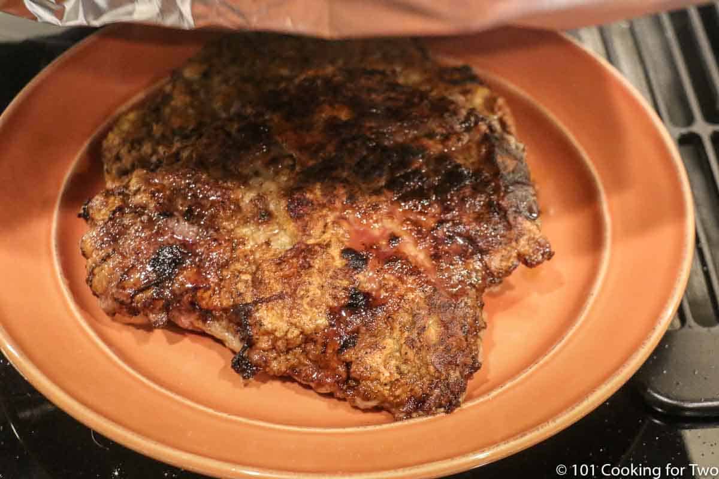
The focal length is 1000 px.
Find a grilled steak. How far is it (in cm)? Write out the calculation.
Location: (317, 213)
Opposite edges: (105, 177), (551, 252)
Apparent span = √((551 - 105)² + (252 - 177)²) = 452 px
Real span ≈ 17.3 cm
Depth = focal length · real span / apparent span = 1000 · 17.3 / 452 = 38.3 cm
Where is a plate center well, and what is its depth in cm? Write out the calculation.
Location: (295, 404)
Opposite edges: (101, 344), (606, 253)
Apparent span = √((606 - 101)² + (344 - 253)²) = 513 px
Real span ≈ 20.1 cm
Depth = focal length · real span / apparent span = 1000 · 20.1 / 513 = 39.2 cm
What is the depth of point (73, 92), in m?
0.416
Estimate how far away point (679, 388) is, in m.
0.386
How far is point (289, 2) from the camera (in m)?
0.350
